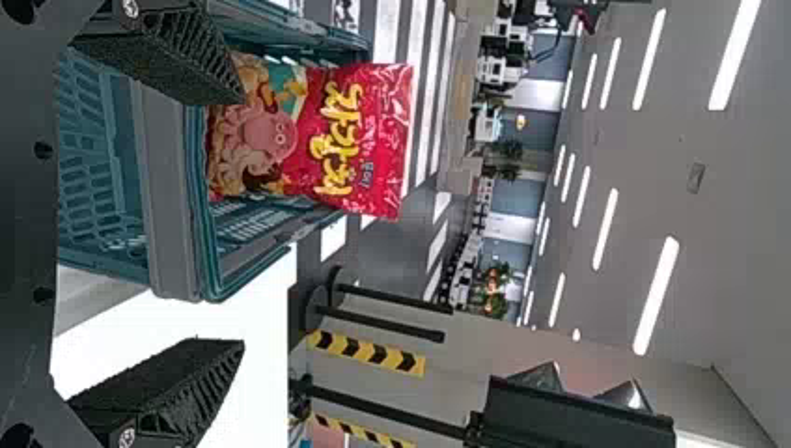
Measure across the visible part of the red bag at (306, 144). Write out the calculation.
Real size ≈ 13.7 cm
Edge pixels: (301, 192), (315, 70)
Size in pixels = √((315 − 301)² + (192 − 70)²) = 123 px
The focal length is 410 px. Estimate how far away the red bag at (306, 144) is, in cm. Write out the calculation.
Depth = focal length × real size / size in pixels = 410 × 13.7 / 123 = 45.7 cm
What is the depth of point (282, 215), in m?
0.432
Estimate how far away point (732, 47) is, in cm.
324.7
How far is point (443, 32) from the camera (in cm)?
510.1
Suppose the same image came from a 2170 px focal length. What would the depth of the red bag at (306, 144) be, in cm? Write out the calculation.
Depth = focal length × real size / size in pixels = 2170 × 13.7 / 123 = 241.7 cm
